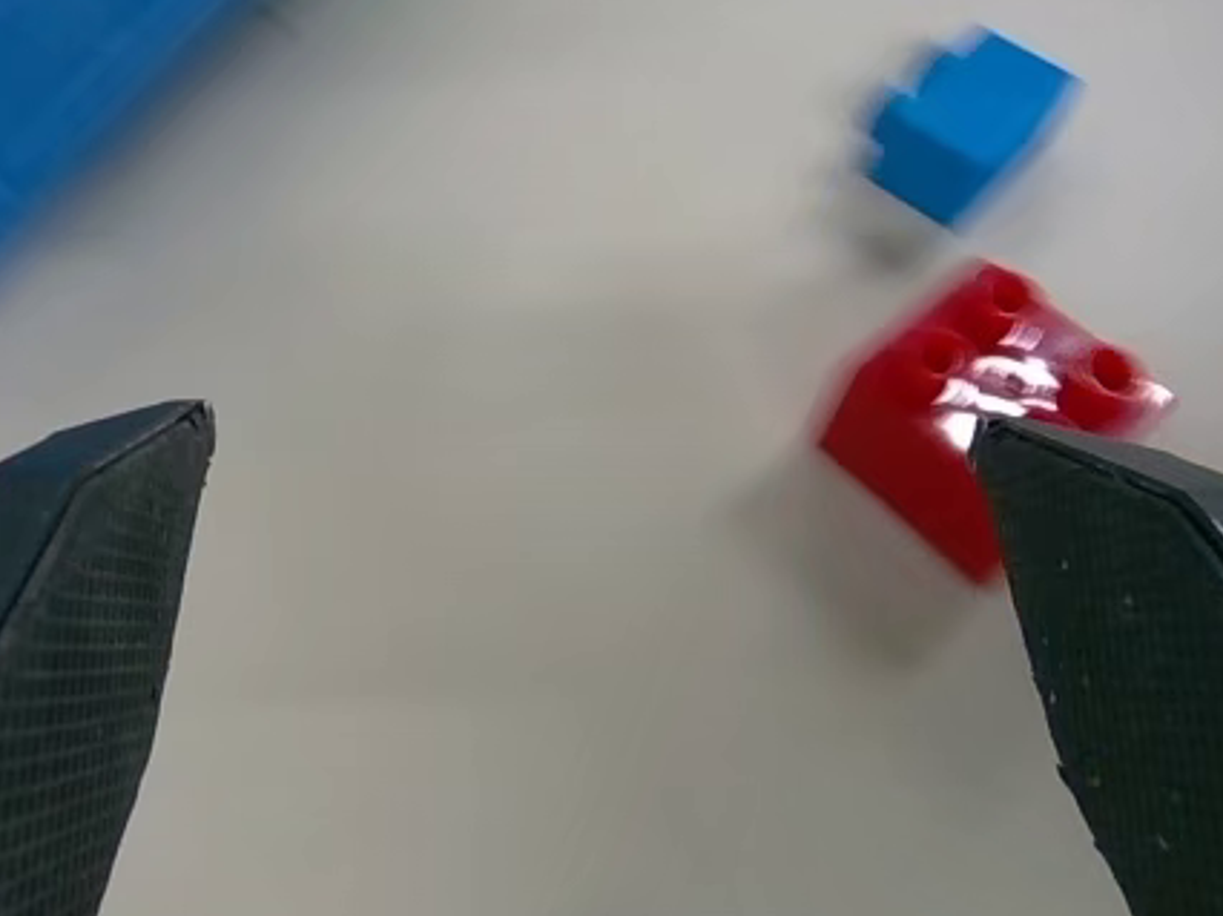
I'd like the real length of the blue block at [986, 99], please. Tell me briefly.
The longest visible dimension of the blue block at [986, 99] is 35 millimetres.
